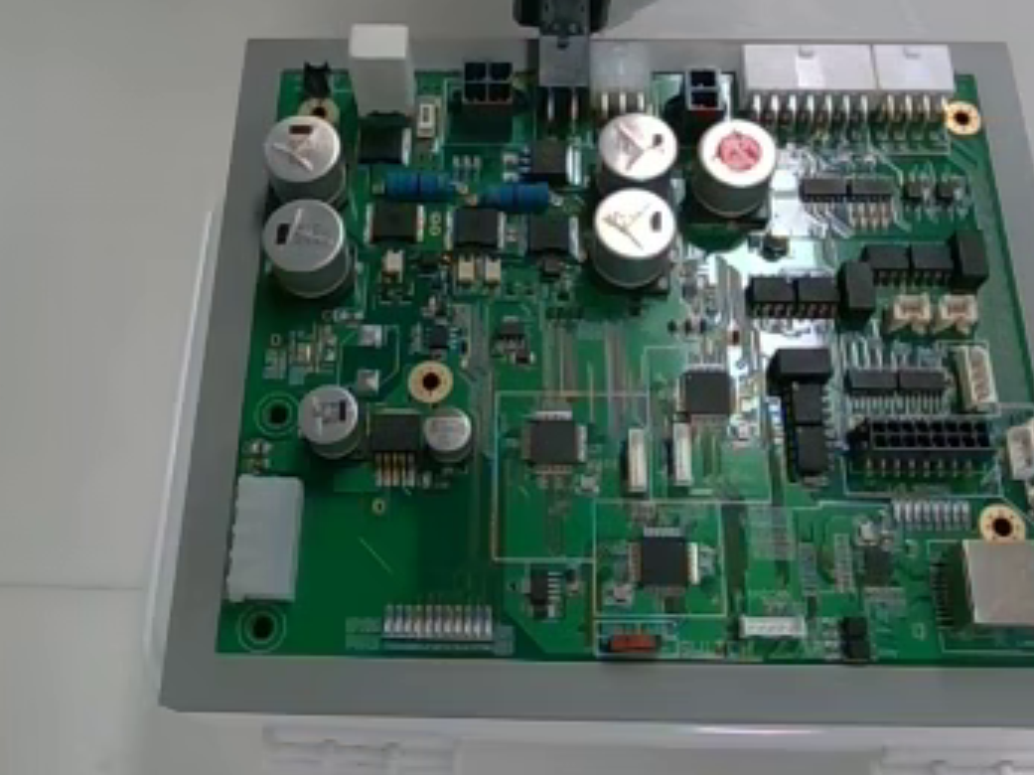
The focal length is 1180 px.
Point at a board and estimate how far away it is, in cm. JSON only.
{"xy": [695, 460], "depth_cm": 24.6}
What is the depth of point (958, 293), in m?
0.259
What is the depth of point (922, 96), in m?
0.277
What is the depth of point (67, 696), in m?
0.377
